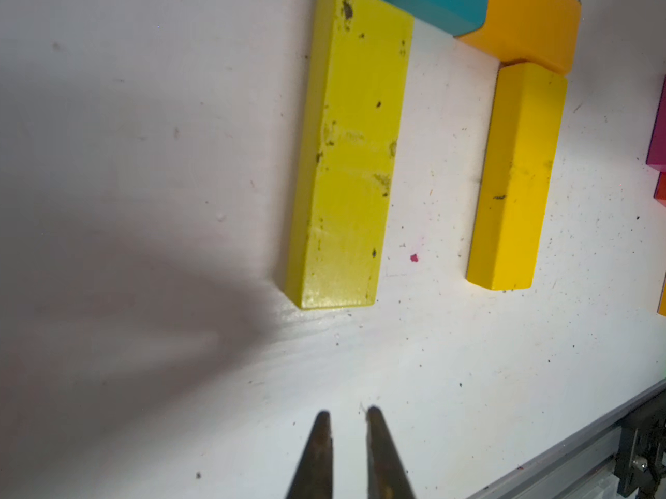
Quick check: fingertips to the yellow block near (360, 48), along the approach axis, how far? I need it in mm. 49 millimeters.
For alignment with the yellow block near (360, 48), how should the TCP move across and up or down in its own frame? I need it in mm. Right by 4 millimeters, up by 86 millimeters.
